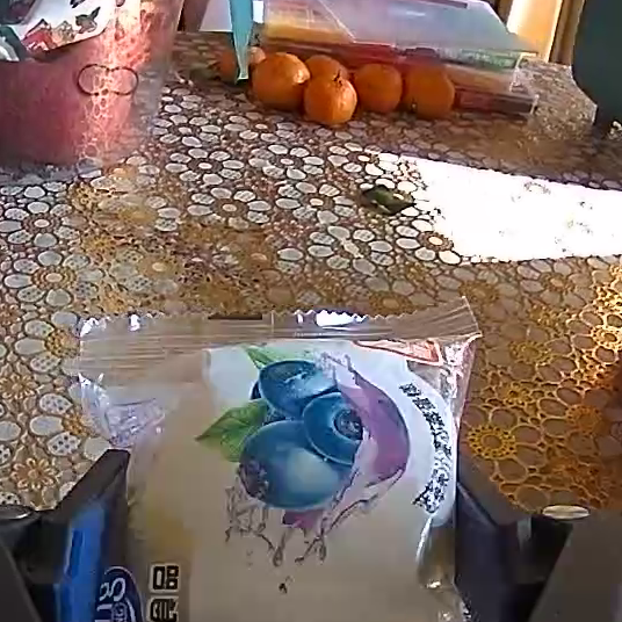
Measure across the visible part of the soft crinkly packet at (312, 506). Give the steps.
Real size ~ 4.7 cm
Edges: (128, 505), (454, 507)
Size in pixels = sqrt((454 - 128)**2 + (507 - 505)**2) = 326 px
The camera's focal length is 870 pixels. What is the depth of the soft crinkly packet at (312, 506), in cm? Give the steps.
Distance = focal length * real size / size in pixels = 870 * 4.7 / 326 = 12.5 cm
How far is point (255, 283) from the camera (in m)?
0.394
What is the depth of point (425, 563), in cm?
11.6
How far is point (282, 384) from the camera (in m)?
0.127
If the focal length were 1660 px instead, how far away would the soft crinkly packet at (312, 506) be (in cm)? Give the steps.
Distance = focal length * real size / size in pixels = 1660 * 4.7 / 326 = 23.9 cm
